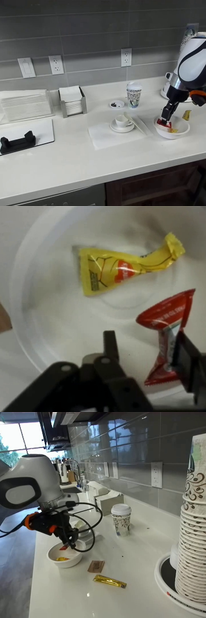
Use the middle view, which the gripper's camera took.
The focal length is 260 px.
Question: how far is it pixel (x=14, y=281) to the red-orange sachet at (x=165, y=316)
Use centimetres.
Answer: Around 8.7 cm, point to point.

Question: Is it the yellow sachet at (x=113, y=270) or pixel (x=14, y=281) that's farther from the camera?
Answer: Looks like the yellow sachet at (x=113, y=270).

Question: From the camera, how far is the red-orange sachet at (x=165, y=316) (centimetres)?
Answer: Somewhere near 15.2 cm.

